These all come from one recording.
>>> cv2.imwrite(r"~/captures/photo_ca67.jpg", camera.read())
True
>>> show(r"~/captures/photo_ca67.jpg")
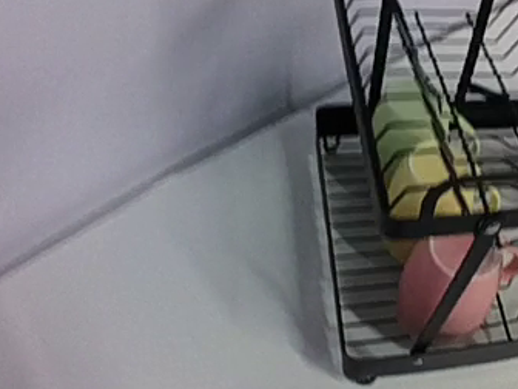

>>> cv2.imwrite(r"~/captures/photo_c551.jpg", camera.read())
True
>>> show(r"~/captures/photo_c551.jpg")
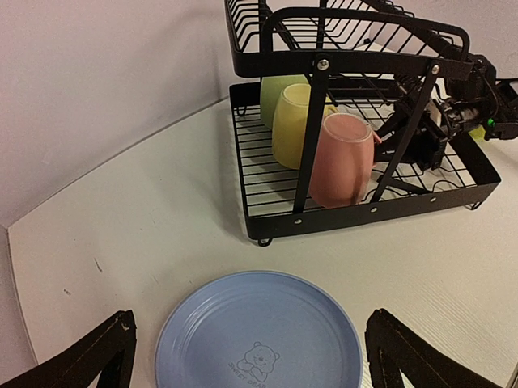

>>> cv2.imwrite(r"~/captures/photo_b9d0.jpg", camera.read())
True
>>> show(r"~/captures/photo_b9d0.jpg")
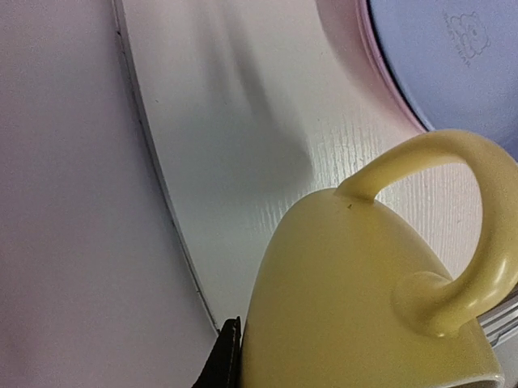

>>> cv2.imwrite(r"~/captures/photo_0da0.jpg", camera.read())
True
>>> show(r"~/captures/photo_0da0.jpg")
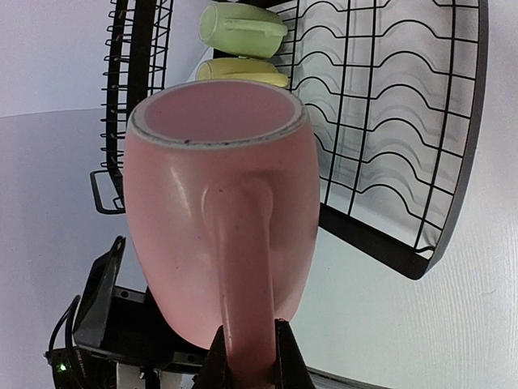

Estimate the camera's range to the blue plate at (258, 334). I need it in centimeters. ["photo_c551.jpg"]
About 26.2 centimeters.
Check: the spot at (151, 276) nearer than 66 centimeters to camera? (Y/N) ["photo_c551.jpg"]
Y.
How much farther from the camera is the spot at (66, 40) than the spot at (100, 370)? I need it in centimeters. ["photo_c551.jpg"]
About 23.2 centimeters.
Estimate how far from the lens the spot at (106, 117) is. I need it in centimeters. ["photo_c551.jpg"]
About 42.8 centimeters.
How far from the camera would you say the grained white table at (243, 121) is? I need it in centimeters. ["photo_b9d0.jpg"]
About 19.1 centimeters.
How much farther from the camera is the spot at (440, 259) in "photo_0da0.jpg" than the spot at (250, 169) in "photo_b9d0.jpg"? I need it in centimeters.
4.2 centimeters.
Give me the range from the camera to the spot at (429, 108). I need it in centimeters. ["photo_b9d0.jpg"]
About 15.0 centimeters.
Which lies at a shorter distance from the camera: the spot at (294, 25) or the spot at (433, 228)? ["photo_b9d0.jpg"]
The spot at (294, 25).
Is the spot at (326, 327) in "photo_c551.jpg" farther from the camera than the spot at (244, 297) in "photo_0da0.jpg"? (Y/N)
Y.
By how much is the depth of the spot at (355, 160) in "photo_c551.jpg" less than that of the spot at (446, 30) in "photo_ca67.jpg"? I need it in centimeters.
46.4 centimeters.
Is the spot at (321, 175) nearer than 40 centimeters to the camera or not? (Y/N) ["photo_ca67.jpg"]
N.
